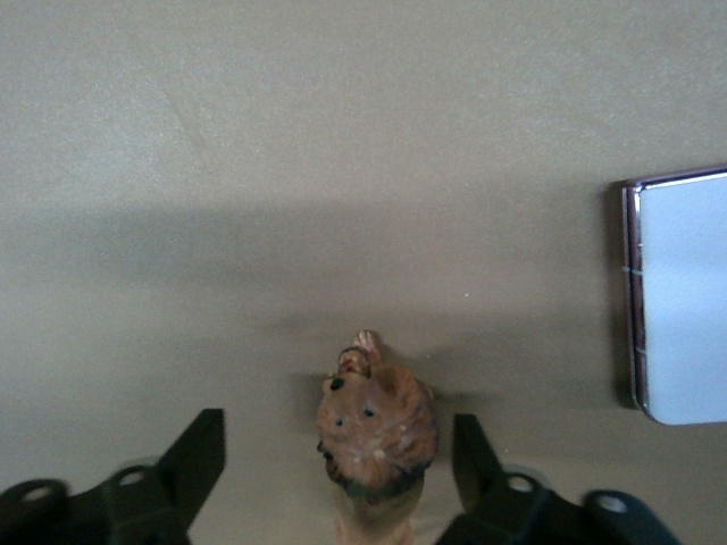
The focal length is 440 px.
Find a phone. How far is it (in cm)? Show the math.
Pixel: (675, 212)
Edge pixels: (674, 174), (674, 424)
Apparent size = 424 - 174 = 250 px
True size ≈ 8.4 cm
Distance = focal length × true size / apparent size = 440 × 8.4 / 250 = 14.8 cm
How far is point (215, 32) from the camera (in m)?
0.151
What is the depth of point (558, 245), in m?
0.153
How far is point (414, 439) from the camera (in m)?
0.110
